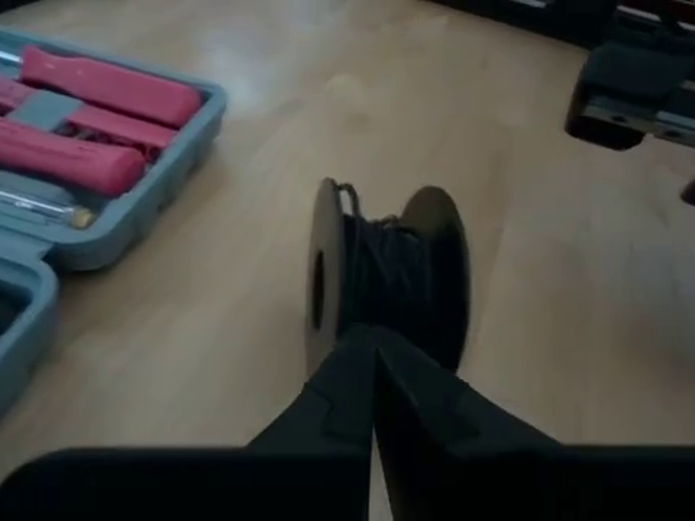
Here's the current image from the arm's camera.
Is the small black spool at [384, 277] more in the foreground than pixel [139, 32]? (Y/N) Y
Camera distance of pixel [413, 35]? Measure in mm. The estimated depth of pixel [413, 35] from the camera is 393 mm.
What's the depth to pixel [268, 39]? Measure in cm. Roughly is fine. The camera sees pixel [268, 39] at a depth of 34 cm.
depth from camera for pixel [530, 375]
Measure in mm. Relative to the camera, pixel [530, 375] sits at a depth of 179 mm.
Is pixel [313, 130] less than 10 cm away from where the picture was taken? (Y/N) N
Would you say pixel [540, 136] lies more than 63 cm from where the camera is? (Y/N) N
